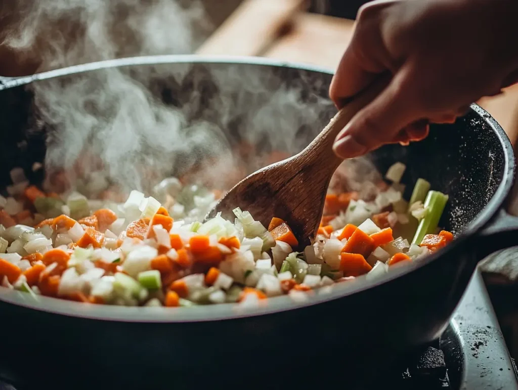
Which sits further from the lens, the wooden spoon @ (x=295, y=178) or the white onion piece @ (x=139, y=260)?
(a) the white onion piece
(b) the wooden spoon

b

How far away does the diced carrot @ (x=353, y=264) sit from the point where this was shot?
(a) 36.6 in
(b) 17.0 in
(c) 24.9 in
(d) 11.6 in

b

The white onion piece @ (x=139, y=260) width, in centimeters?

1.3 cm

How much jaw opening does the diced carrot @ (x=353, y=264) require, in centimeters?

1.3 cm

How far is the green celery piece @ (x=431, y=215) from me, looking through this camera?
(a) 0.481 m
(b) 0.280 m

a

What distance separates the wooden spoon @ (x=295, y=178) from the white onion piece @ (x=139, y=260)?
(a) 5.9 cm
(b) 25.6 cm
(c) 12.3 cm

c

